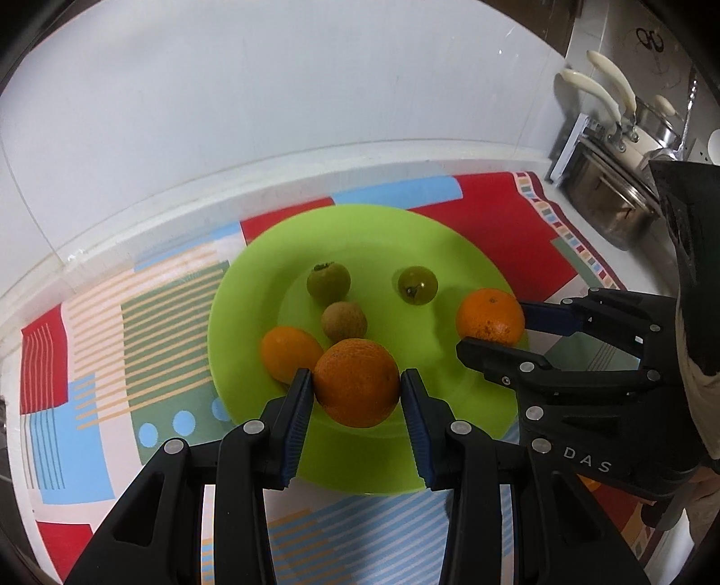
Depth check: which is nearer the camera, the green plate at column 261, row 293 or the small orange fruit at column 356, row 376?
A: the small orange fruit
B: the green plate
A

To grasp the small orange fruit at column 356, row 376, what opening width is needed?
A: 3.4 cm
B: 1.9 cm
A

